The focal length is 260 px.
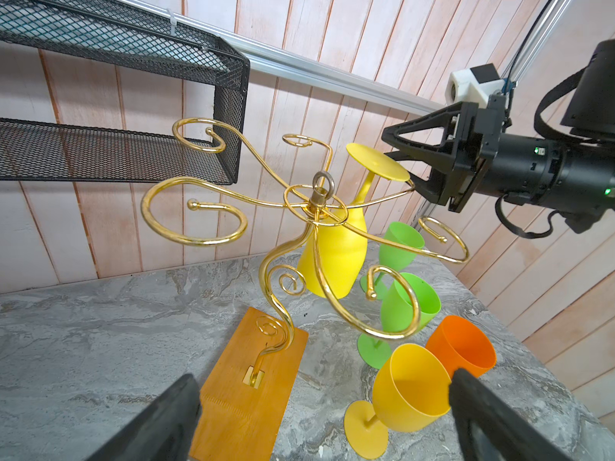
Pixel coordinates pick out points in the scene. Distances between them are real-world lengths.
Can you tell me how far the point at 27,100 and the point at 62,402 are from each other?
337 millimetres

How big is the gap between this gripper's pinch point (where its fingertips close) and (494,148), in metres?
0.207

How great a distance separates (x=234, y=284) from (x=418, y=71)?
568mm

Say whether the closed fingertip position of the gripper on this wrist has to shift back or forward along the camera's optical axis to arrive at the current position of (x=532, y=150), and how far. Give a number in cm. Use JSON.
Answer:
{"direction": "forward", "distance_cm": 11.1}

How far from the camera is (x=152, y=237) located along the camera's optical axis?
19.09 inches

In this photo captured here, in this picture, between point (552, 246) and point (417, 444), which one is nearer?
point (417, 444)

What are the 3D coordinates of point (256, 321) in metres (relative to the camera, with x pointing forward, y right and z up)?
(0.436, -0.083, -0.142)

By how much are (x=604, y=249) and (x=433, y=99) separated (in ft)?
1.663

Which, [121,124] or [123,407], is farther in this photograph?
[121,124]

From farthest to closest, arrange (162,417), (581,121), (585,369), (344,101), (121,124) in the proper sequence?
(585,369), (344,101), (121,124), (581,121), (162,417)

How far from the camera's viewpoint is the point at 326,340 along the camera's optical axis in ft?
1.586

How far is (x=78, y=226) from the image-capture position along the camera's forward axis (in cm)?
41.8

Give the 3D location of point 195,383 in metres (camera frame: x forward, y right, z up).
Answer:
(0.093, -0.039, -0.051)

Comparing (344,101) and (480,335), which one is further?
(344,101)

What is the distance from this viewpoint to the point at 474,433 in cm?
7.6

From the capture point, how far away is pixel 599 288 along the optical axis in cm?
55.1

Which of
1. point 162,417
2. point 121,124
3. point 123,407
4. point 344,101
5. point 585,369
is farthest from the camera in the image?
point 585,369

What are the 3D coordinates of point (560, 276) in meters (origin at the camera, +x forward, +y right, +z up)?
(0.607, 0.640, -0.108)

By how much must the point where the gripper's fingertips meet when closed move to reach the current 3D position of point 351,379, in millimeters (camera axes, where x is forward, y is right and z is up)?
(347, 71, -191)

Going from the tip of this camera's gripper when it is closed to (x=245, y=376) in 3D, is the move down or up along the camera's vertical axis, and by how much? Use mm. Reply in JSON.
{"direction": "down", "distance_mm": 150}

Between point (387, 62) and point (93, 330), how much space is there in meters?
0.657

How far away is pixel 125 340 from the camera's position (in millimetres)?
398

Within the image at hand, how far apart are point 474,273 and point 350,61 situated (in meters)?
0.683

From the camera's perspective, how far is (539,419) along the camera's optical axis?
1.569ft

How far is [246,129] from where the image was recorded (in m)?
0.451

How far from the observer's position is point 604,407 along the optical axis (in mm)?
555

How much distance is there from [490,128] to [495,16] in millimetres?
560
